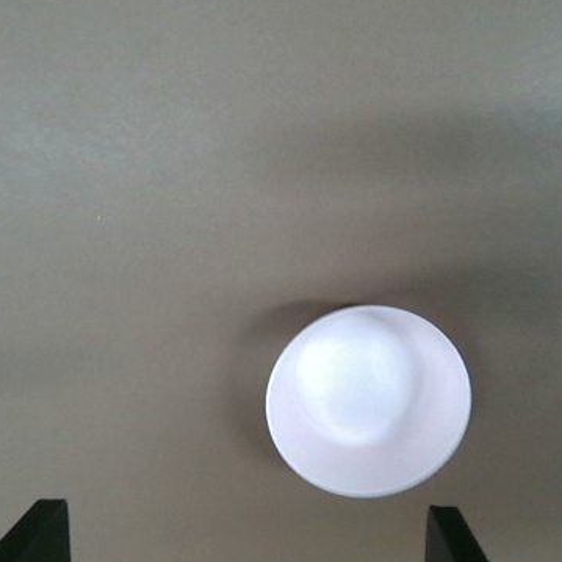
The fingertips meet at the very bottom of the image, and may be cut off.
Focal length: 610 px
the white bowl located at (x=367, y=404) distance from fingertips (centimeters):
24.3
